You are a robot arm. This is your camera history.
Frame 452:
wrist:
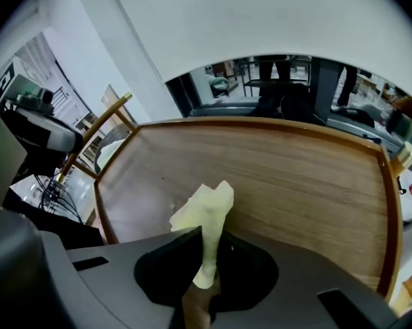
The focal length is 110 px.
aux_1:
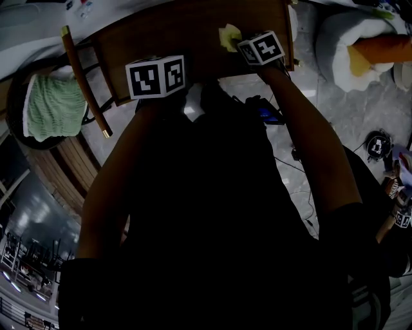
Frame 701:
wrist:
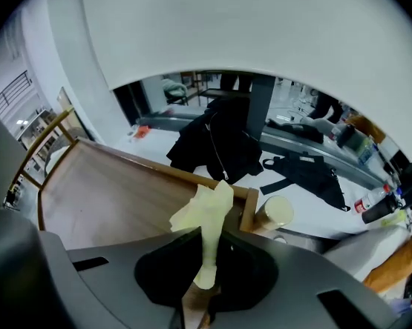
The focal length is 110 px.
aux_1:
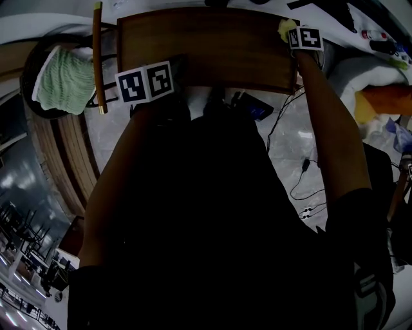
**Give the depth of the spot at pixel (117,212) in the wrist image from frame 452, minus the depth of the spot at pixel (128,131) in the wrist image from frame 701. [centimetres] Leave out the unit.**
-64.7

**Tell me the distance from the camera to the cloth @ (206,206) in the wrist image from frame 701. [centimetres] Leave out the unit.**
12.0

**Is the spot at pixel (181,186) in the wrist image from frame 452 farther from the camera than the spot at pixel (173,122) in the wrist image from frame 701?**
no

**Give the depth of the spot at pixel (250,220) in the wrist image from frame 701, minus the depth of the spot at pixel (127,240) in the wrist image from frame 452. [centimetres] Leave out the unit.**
-2.3

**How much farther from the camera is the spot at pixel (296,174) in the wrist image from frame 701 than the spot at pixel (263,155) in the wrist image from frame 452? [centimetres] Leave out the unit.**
27.8

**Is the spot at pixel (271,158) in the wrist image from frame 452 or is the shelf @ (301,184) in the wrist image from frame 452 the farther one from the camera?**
spot at pixel (271,158) in the wrist image from frame 452

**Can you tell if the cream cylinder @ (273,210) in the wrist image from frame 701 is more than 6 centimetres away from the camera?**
yes

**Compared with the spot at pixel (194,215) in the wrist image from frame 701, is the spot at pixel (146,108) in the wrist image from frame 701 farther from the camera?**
yes

